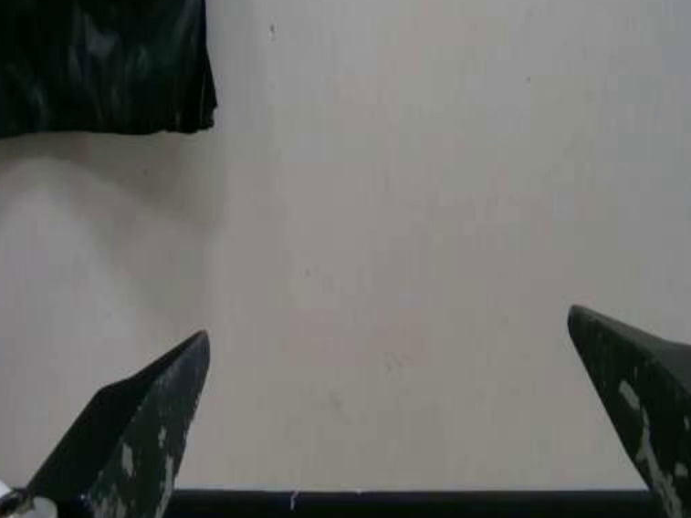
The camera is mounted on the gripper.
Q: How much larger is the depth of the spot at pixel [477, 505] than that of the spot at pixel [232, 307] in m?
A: 0.081 m
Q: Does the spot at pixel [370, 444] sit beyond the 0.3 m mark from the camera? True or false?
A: True
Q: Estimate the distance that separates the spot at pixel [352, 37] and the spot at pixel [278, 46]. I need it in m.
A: 0.069 m
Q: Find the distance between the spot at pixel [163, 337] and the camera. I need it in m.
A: 0.503 m
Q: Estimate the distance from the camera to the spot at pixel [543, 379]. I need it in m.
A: 0.527 m
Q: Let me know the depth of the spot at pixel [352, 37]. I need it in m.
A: 0.417 m
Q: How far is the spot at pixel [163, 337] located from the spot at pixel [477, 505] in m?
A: 0.429 m
